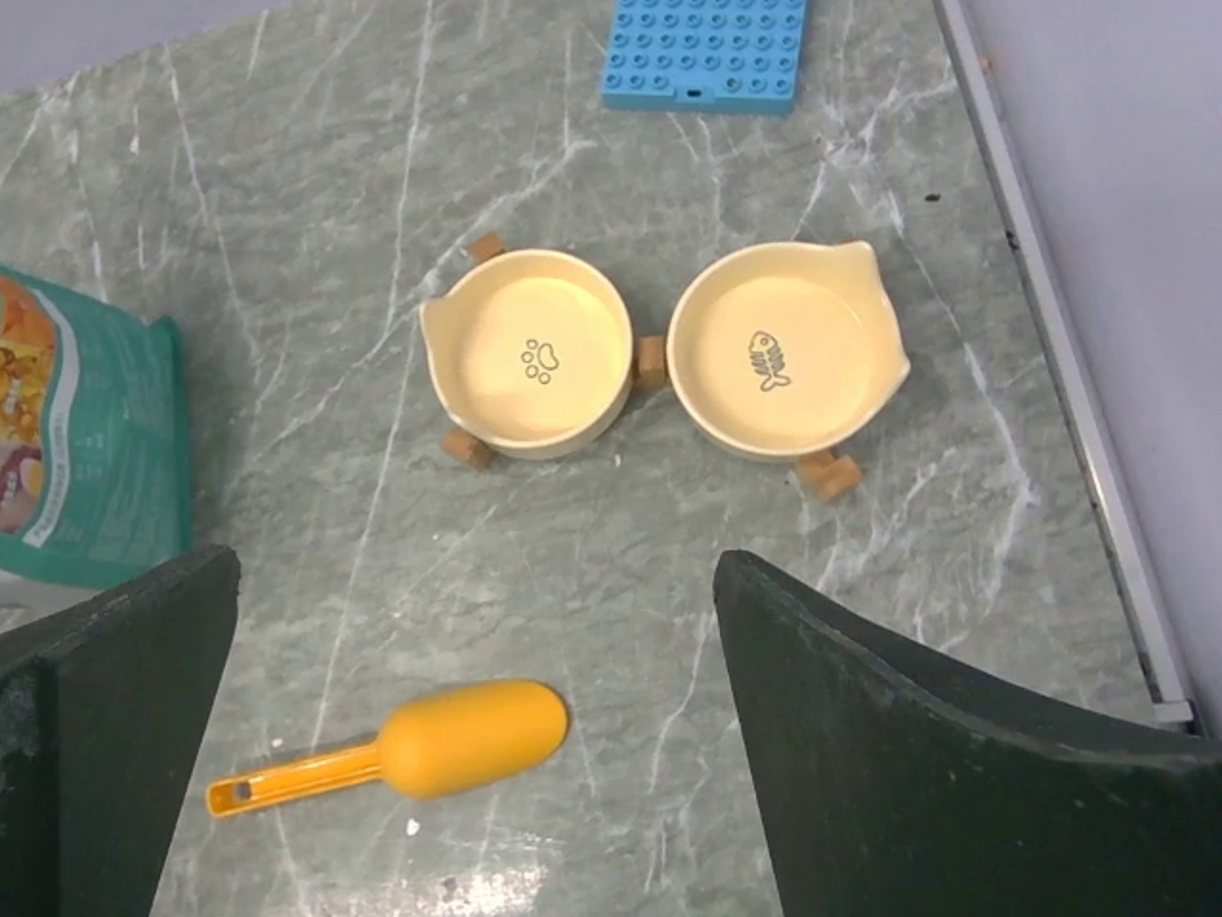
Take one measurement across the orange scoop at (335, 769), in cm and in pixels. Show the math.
Real size ≈ 23.6 cm
Endpoints: (207, 802), (566, 712)
Apparent size = sqrt((566 - 207)^2 + (802 - 712)^2) = 370 px
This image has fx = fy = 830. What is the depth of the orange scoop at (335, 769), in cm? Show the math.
Distance from the camera = focal length * real size / apparent size = 830 * 23.6 / 370 = 52.9 cm
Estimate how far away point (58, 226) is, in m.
0.677
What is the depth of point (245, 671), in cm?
56.2
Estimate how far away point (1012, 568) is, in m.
0.472
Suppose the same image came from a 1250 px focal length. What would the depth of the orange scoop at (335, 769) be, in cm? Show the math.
Distance from the camera = focal length * real size / apparent size = 1250 * 23.6 / 370 = 79.7 cm
